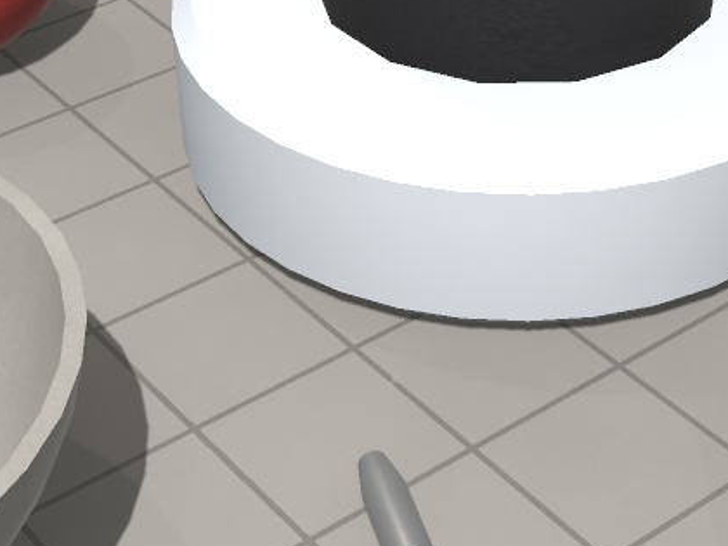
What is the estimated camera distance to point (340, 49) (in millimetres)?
345

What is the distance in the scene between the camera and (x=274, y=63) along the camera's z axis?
0.342m

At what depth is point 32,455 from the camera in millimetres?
254

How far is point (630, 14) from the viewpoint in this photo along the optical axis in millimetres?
331

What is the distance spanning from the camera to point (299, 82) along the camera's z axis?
1.106 ft

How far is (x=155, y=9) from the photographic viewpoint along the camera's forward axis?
1.403 feet

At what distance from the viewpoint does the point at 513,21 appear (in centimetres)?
32.7
